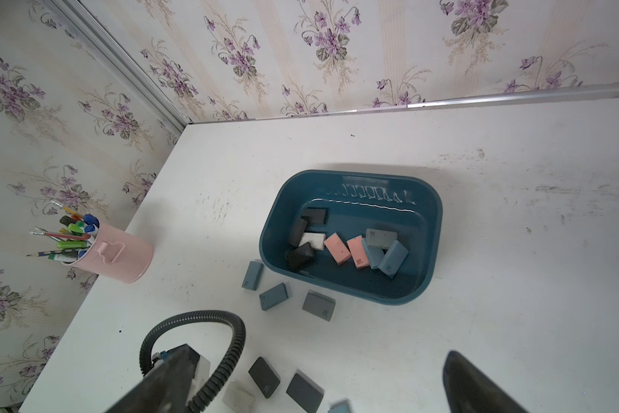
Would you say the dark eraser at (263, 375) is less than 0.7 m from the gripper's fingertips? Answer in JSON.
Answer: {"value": true}
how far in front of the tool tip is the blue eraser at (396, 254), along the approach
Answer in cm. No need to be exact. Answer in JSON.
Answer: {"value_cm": 23}
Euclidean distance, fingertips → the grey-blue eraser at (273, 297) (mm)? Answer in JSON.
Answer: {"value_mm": 317}
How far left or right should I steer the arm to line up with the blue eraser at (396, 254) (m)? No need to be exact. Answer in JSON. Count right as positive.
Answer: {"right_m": 0.11}
